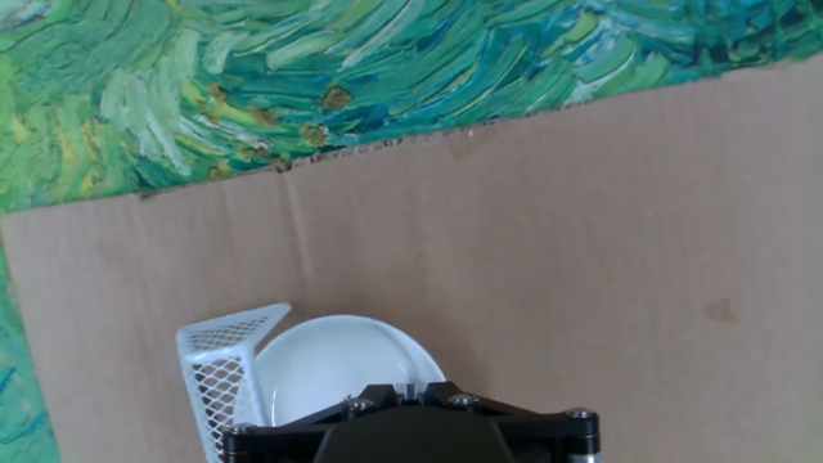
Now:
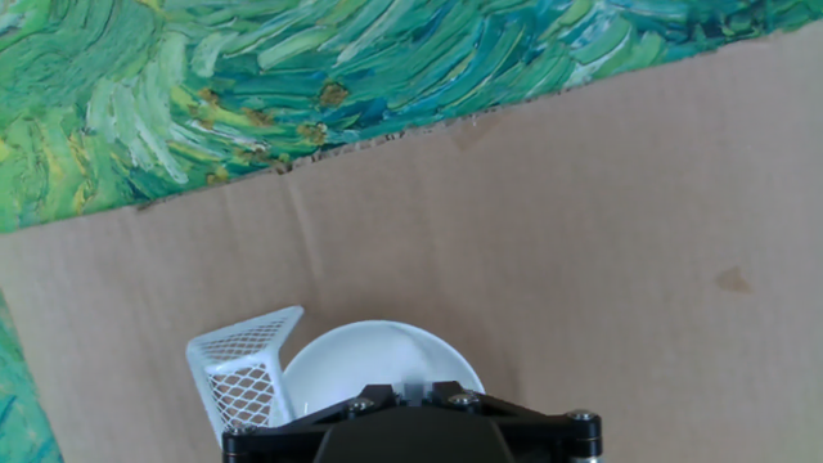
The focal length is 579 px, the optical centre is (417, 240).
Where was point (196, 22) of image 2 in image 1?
[210, 20]
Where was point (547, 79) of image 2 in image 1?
[548, 95]
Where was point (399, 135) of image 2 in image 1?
[397, 142]
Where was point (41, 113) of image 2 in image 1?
[59, 99]
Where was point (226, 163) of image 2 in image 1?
[229, 159]
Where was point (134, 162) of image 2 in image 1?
[142, 152]
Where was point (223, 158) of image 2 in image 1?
[226, 154]
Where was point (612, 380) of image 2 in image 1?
[596, 402]
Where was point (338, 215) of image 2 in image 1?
[333, 216]
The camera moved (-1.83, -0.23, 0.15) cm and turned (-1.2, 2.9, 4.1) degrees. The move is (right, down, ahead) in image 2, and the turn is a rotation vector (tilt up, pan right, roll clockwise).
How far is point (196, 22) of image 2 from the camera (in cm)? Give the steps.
Same point in image 1: (210, 20)
Lens distortion: small
Corrected for the turn = (210, 20) rotated by (1.2, -2.9, -4.1) degrees = (158, 18)
Parallax in x = 158 - 196 = -38 px
Pixels from centre = 158 - 417 = -259 px
Depth = (focal length * move right - pixels from centre * move ahead) / parallax = (579 * (-1.83) - (-259) * 0.15) / (-38) = (-1059.57 - (-38.85)) / (-38) = -1020.72 / (-38) = 26.9 cm
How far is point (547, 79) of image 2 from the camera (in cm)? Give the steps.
Same point in image 1: (548, 95)
Lens distortion: small
Corrected for the turn = (548, 95) rotated by (1.2, -2.9, -4.1) degrees = (507, 76)
Parallax in x = 507 - 547 = -40 px
Pixels from centre = 507 - 417 = 90 px
Depth = (focal length * move right - pixels from centre * move ahead) / parallax = (579 * (-1.83) - 90 * 0.15) / (-40) = (-1059.57 - 13.5) / (-40) = -1073.07 / (-40) = 26.8 cm
